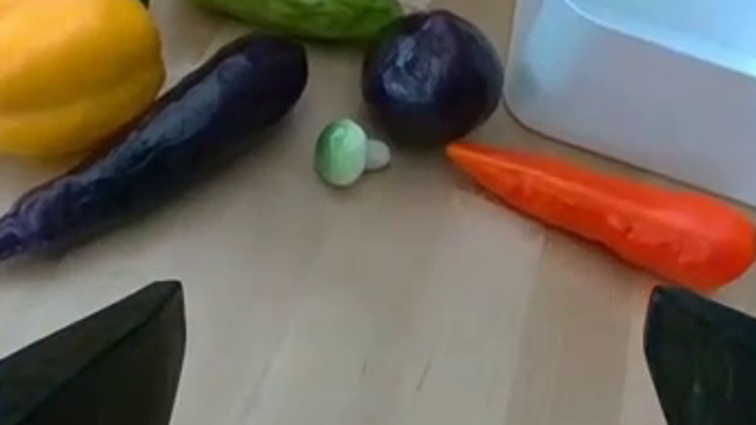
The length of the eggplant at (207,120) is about 14.4 centimeters.
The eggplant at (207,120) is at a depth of 29.4 centimeters.
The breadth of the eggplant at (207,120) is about 3.1 centimeters.
